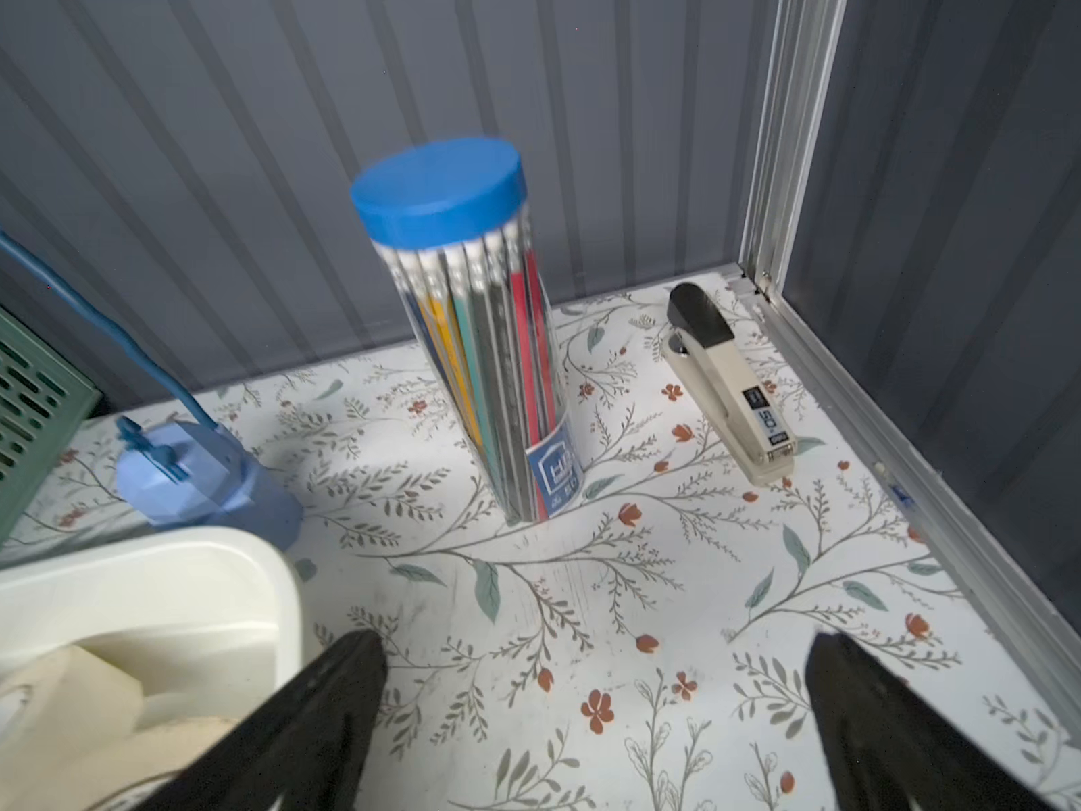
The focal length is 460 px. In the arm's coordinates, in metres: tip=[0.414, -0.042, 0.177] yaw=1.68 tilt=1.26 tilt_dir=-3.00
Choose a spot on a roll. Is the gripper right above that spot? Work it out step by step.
Roll: at (67, 705)
Going straight down, the gripper lands at: (633, 791)
Gap right in the picture ≈ -0.245 m
Gap up in the picture ≈ 0.020 m
Picture right, in the arm's axes = (cos(yaw), sin(yaw)) = (cos(1.68), sin(1.68)) = (-0.109, 0.994)
Picture up, in the arm's axes = (-sin(yaw), cos(yaw)) = (-0.994, -0.109)
Move = gap right · picture right + gap up · picture up = -0.245 · (-0.109, 0.994) + 0.020 · (-0.994, -0.109) = (0.007, -0.246) m
Goal = tip + move = (0.414, -0.042) + (0.007, -0.246) = (0.421, -0.288) m
Length of the move = √(0.007² + (-0.246)²) = 0.246 m
Lined up (within 0.02 m)? 0.246 ≥ 0.02, so no
